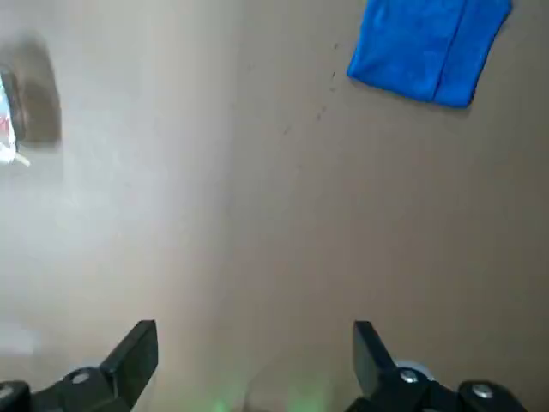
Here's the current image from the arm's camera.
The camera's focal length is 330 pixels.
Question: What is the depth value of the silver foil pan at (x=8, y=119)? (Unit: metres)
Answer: From where the picture was taken, the silver foil pan at (x=8, y=119) is about 0.460 metres away.

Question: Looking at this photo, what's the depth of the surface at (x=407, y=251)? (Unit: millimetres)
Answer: Relative to the camera, the surface at (x=407, y=251) sits at a depth of 529 millimetres.

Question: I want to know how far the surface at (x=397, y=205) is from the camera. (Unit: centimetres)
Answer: Along the camera's viewing axis, the surface at (x=397, y=205) is 50.8 centimetres out.

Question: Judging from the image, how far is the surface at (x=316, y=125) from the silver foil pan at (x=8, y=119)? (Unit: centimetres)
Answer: The real-world distance between the surface at (x=316, y=125) and the silver foil pan at (x=8, y=119) is approximately 43.2 centimetres.

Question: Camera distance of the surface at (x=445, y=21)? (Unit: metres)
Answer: Relative to the camera, the surface at (x=445, y=21) sits at a depth of 0.423 metres.

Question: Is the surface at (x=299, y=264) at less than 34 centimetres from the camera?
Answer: Nope

